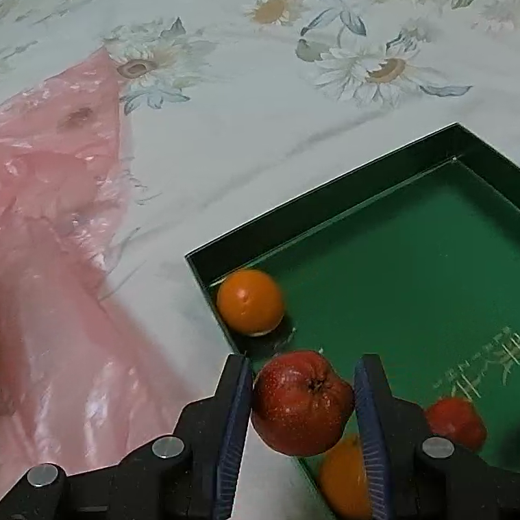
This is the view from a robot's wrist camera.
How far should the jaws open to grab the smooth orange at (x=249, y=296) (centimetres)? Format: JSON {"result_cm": 3.5}
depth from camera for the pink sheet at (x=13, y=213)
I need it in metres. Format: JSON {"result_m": 0.242}
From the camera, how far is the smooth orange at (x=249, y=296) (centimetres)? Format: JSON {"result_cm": 22.2}
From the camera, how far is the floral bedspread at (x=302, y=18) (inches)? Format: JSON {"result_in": 18.0}
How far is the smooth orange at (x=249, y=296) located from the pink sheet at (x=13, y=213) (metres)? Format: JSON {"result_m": 0.180}
